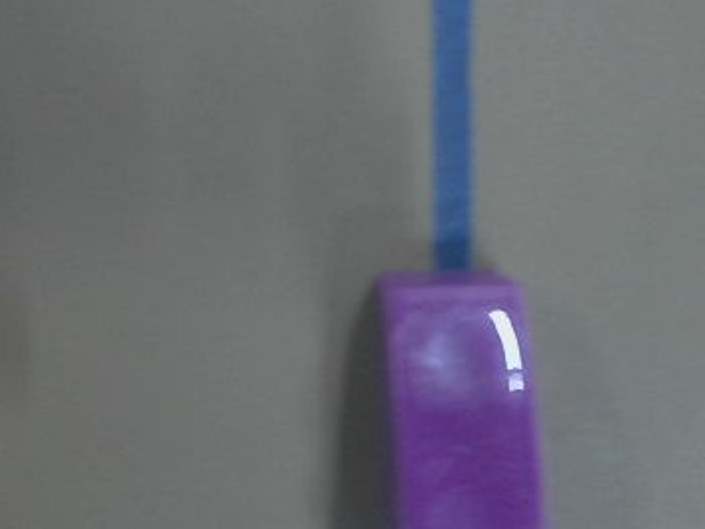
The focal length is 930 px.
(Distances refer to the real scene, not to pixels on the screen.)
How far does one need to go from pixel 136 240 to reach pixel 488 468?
0.095 m

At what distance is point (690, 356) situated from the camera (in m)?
0.235

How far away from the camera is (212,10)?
0.692ft

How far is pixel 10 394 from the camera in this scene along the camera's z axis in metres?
0.222

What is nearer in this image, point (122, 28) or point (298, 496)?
point (122, 28)

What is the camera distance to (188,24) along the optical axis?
21.1 cm

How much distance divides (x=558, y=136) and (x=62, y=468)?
0.467ft

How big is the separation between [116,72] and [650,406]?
15.4 centimetres

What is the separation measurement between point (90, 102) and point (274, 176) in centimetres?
4.5

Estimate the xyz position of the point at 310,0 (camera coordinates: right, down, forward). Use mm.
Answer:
(-10, -61, 212)

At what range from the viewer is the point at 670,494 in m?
0.241

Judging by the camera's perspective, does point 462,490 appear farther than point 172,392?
No

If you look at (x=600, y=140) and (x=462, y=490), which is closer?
(x=462, y=490)

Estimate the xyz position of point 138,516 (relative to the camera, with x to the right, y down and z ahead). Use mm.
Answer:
(-51, 60, 229)

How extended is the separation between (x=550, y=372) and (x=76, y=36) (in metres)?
0.138

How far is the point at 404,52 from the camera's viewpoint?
0.709ft

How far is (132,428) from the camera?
0.226m

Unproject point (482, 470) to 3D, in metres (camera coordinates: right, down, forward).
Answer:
(0.028, 0.044, 0.200)

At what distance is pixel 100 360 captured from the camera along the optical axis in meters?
0.222

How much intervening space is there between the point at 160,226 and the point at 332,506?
81 mm

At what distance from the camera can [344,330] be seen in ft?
0.742
